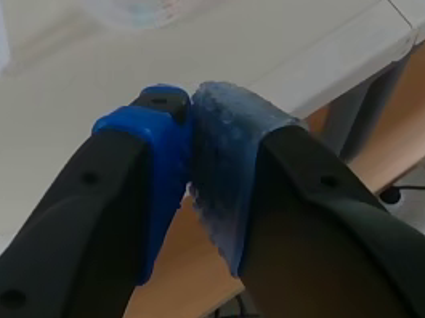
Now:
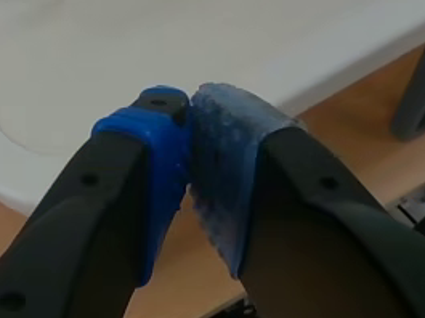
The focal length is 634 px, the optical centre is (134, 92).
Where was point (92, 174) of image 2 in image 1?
on the gripper
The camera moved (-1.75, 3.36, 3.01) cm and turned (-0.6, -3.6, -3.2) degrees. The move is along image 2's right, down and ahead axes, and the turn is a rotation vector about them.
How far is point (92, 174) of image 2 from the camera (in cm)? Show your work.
Match in image 1: it moves with the camera, so can't triangulate
Depth by eye ≈ 9.6 cm
